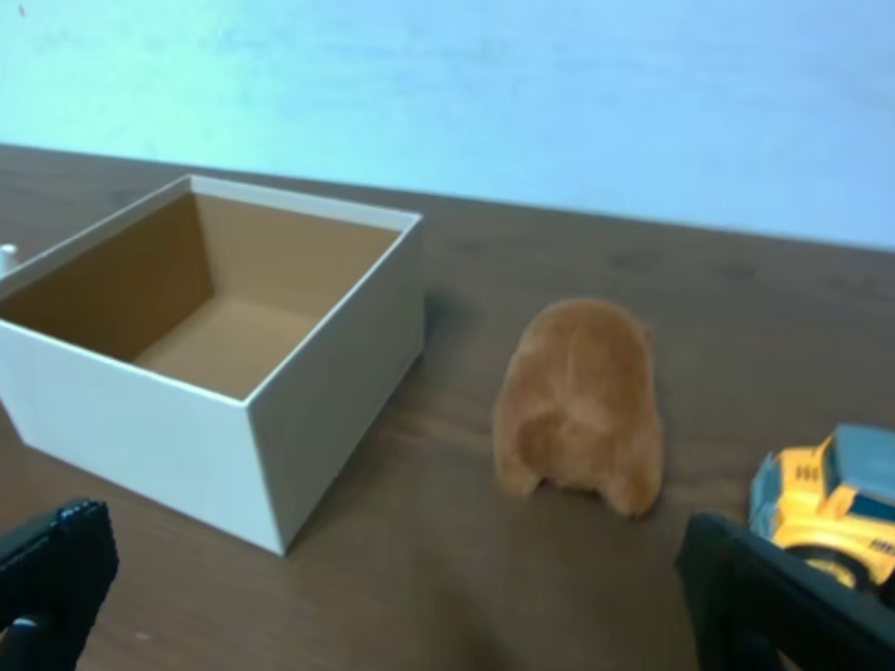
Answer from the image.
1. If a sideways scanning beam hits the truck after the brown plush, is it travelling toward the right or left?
right
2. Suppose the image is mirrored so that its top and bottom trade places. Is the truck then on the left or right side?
right
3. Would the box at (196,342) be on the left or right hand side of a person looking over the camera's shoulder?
left
